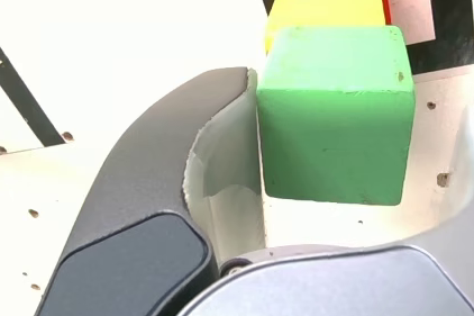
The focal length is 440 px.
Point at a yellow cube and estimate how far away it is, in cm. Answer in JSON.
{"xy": [352, 5], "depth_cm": 15.5}
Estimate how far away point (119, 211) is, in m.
0.07
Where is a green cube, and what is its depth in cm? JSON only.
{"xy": [337, 101], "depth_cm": 10.3}
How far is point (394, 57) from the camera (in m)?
0.11
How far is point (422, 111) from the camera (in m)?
0.24
